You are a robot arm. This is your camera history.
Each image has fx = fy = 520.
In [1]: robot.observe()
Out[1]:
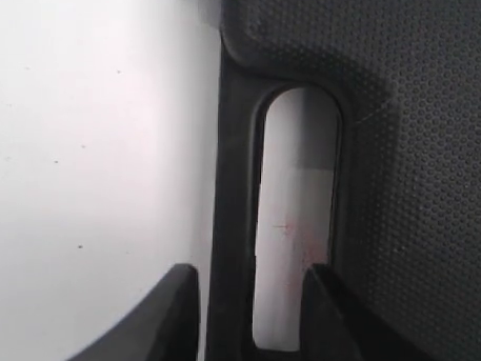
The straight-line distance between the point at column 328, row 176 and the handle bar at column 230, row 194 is 0.049 m.
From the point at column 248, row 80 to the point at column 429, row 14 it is 0.051 m.
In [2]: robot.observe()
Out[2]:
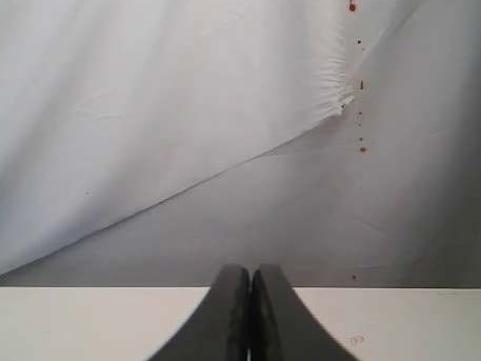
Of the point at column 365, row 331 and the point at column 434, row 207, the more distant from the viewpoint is the point at column 434, row 207.
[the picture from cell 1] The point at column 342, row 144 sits 0.148 m from the camera.
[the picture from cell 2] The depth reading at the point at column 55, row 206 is 1.009 m.
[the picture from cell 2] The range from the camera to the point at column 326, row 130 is 0.911 m.
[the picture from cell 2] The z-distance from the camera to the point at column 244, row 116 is 0.913 m.
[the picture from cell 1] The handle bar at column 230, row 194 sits 0.160 m from the camera.
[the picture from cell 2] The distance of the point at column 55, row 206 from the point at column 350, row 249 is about 0.573 m.
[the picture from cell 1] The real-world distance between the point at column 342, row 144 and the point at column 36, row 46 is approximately 0.128 m.
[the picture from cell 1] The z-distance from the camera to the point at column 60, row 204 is 0.206 m.
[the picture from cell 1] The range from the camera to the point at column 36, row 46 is 0.203 m.
